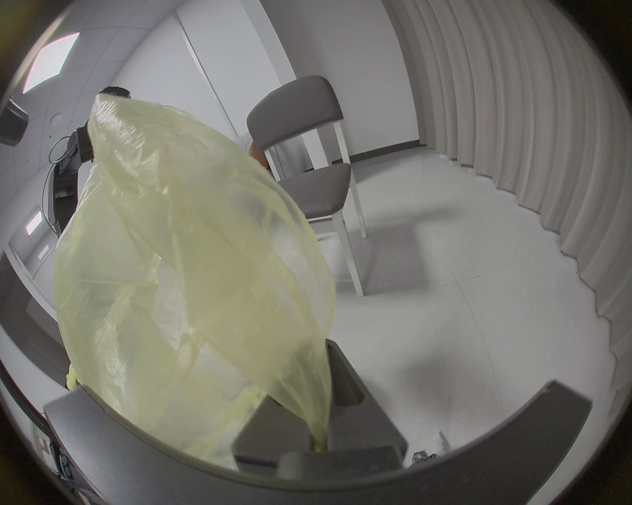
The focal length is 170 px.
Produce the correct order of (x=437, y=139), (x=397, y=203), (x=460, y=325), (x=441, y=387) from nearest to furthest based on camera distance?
(x=441, y=387)
(x=460, y=325)
(x=397, y=203)
(x=437, y=139)

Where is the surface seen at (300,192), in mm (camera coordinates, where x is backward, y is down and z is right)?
(-526, -192, -50)

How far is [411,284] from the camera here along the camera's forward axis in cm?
63.4

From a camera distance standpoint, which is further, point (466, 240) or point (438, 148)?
point (438, 148)

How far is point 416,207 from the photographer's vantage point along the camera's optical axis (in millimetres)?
934

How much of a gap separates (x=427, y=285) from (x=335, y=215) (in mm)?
488

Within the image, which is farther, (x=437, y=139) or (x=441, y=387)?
(x=437, y=139)

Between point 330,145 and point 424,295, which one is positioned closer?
point 424,295

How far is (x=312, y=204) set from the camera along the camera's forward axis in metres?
0.440

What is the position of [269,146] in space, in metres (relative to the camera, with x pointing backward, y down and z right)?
(-0.656, -0.465, -0.201)

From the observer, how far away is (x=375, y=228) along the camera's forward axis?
3.088ft

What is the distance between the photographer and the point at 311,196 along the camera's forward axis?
0.474 m

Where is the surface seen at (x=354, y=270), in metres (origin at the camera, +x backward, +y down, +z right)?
(-0.576, 0.059, 0.135)

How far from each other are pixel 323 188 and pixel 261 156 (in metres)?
0.903

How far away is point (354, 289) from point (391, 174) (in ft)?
3.857

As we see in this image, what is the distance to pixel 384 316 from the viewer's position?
1.939ft

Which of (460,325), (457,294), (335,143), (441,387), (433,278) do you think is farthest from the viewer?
(335,143)

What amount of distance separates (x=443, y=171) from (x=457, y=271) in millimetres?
1029

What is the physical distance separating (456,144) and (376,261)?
1365 millimetres

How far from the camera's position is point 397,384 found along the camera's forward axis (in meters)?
0.414

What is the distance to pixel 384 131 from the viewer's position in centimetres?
157.5

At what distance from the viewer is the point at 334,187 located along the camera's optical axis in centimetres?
46.5

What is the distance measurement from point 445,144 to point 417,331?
1.683 meters
